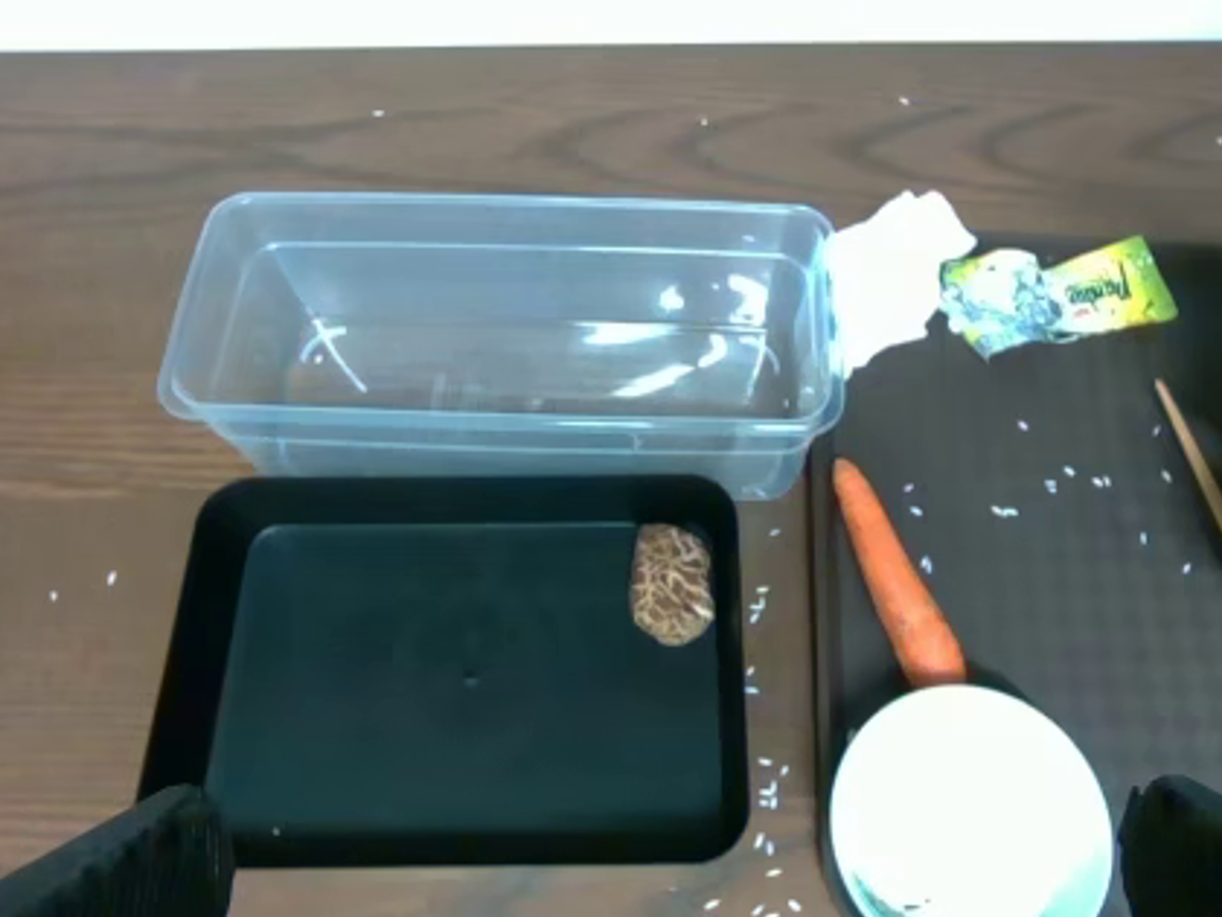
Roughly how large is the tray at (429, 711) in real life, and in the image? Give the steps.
Physical span ≈ 27.6 cm
Opposite edges: (167, 672), (740, 672)
Span in the image = 740 − 167 = 573 px
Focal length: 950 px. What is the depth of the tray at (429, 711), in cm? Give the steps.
Depth = focal length × physical span / span in the image = 950 × 27.6 / 573 = 45.8 cm
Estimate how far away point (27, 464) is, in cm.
52.8
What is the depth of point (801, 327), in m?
0.496
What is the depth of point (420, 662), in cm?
47.7
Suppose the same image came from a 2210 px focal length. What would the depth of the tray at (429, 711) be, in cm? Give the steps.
Depth = focal length × physical span / span in the image = 2210 × 27.6 / 573 = 106.5 cm
